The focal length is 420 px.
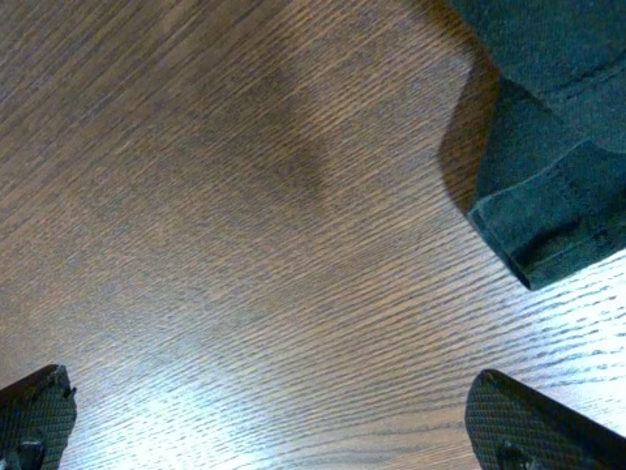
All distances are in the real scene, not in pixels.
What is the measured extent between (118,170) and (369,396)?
0.434 feet

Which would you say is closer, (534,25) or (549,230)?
(534,25)

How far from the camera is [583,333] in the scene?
15.4cm

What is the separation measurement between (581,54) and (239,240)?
0.110 metres

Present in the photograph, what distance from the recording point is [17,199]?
157 millimetres

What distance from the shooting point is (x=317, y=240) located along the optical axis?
0.494 ft

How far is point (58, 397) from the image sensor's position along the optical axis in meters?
0.083

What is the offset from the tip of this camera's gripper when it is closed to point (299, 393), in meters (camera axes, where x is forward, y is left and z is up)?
(0.085, -0.004, -0.032)

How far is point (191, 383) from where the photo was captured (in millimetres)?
184

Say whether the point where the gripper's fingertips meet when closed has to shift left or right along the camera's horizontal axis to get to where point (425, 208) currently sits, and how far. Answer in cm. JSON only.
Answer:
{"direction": "right", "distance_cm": 4.6}

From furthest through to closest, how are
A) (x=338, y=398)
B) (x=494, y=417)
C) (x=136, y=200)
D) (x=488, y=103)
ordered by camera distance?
(x=338, y=398) > (x=136, y=200) > (x=488, y=103) > (x=494, y=417)

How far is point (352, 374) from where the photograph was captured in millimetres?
172

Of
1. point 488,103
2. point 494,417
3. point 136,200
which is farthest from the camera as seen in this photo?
point 136,200

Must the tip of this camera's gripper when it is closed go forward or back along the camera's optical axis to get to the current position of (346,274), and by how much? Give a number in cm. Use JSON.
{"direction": "forward", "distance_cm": 6.0}

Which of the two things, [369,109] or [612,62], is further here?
[369,109]

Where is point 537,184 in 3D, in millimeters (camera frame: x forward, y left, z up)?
(131, -66, 15)

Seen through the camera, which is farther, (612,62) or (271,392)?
(271,392)

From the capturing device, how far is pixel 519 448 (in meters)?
0.082

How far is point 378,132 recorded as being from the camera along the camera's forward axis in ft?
0.440

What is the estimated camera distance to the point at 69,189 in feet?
0.502

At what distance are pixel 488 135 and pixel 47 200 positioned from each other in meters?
0.157

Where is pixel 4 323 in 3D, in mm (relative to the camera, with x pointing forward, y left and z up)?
(184, 145, -41)

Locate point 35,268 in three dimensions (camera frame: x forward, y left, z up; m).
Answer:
(0.170, 0.119, -0.014)

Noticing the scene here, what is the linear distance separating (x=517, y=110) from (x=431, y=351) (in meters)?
0.091

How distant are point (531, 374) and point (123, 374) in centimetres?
16.9

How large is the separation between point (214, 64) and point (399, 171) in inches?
2.67

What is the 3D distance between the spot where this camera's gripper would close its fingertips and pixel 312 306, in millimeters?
68
